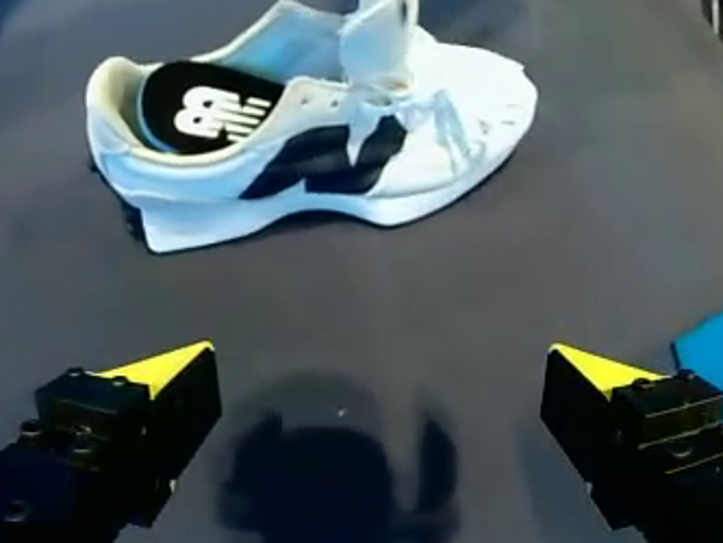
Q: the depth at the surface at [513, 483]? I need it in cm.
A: Roughly 26 centimeters
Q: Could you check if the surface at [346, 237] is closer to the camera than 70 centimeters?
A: Yep
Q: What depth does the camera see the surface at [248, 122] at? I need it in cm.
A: Roughly 24 centimeters
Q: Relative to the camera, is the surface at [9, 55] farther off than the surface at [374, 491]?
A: Yep
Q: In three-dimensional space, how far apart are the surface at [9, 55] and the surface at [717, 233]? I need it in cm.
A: Roughly 70 centimeters
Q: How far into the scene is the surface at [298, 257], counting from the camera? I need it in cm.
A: Roughly 29 centimeters
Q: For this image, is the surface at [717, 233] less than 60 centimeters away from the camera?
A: Yep
